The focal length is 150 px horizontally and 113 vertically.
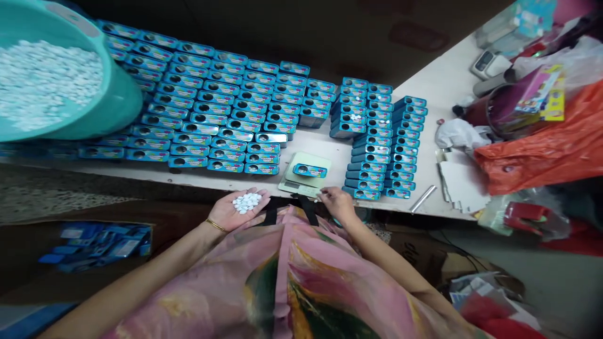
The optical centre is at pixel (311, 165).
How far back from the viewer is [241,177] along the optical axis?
47.4 cm

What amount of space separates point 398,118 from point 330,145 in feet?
0.794

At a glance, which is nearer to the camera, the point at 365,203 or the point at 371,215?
the point at 365,203

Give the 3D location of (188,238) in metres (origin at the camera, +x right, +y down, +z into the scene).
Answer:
(-0.209, 0.164, 0.253)

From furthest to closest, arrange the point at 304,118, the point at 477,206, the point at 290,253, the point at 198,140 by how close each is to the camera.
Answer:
the point at 477,206
the point at 304,118
the point at 198,140
the point at 290,253

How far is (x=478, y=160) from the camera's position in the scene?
560mm

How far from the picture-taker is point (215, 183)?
1.529 feet

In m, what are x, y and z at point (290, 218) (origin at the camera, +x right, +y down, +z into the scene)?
(-0.041, 0.140, 0.296)

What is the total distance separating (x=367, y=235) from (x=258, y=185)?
34.9cm

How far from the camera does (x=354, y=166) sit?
53.1cm

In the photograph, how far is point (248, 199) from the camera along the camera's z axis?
0.322 meters

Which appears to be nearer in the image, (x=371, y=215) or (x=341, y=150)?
(x=341, y=150)

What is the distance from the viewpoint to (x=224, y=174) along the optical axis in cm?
47.2

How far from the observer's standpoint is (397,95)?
0.968m

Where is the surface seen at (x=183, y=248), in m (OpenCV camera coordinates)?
(-0.204, 0.176, 0.237)

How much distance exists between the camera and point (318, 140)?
52.2 centimetres

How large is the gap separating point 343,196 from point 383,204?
293 millimetres

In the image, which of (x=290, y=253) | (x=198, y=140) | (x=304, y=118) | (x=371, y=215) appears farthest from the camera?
(x=371, y=215)

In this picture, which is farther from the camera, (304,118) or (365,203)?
(365,203)

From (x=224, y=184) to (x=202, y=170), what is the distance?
90mm

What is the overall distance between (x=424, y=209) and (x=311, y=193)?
481 millimetres

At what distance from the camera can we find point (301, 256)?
0.168 meters

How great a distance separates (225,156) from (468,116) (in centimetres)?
93.1
